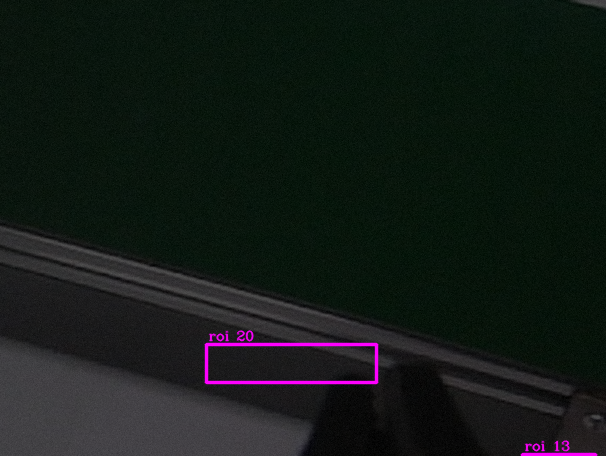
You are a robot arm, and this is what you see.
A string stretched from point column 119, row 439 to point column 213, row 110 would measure 109mm.
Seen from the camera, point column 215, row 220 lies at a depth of 313mm.
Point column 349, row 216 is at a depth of 314mm.
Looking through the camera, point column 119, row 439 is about 349mm away.
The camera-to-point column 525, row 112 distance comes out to 339mm.
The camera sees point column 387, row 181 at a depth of 322mm.
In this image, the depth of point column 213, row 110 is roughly 337mm.
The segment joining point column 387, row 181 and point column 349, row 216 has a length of 18mm.
